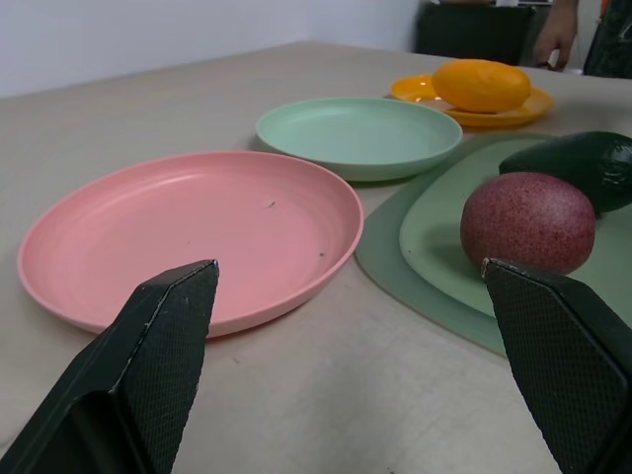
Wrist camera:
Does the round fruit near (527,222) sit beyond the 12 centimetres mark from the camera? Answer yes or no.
yes
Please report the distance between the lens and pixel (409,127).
40.2 centimetres
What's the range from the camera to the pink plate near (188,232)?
25.3 centimetres
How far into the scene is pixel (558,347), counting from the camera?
7.2 centimetres
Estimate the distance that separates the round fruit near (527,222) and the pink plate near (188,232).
19.6 centimetres
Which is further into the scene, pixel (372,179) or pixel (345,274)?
pixel (372,179)
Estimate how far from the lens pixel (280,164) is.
30.3 centimetres
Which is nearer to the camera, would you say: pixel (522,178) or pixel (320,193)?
pixel (522,178)
